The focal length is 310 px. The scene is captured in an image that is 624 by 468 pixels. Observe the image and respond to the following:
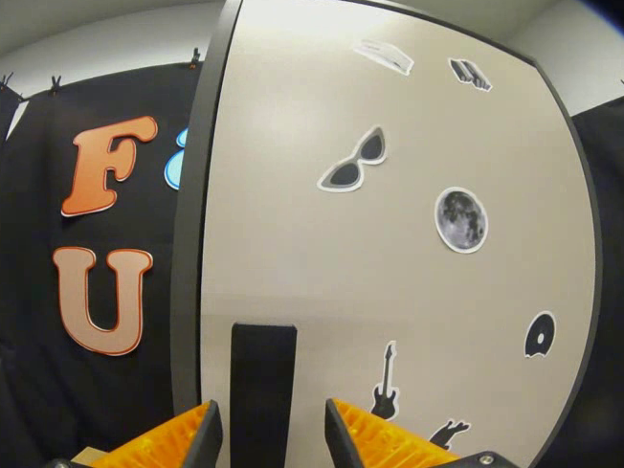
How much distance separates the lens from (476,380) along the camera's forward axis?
166 millimetres

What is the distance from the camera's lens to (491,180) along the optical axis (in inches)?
7.53

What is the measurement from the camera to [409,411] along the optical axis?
0.156 m

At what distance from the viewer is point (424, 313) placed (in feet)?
0.549

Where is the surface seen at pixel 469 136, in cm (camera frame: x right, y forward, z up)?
(11.4, 19.5, 8.3)

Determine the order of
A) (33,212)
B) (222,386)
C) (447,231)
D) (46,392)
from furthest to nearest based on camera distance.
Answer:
(33,212) > (46,392) > (447,231) > (222,386)

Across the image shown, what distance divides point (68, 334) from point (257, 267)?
0.806m

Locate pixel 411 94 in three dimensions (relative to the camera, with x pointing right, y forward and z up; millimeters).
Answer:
(72, 193, 114)

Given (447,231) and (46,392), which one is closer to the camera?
(447,231)

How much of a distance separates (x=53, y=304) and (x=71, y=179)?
0.416 m

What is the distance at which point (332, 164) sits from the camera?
6.84 inches

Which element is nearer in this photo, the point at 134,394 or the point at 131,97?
the point at 134,394

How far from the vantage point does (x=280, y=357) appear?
0.463 feet

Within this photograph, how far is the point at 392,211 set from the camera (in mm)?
174

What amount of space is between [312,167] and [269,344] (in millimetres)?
109

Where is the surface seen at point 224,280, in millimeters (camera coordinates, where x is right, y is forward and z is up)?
(-44, 153, -27)

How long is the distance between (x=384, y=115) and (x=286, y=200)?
93 millimetres

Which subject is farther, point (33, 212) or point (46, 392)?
point (33, 212)

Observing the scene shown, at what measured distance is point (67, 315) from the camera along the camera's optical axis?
0.614 meters

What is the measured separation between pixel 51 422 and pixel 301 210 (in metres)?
1.038

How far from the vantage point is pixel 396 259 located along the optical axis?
170mm

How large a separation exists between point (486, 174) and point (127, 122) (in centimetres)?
88.2

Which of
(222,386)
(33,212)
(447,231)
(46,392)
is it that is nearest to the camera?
(222,386)
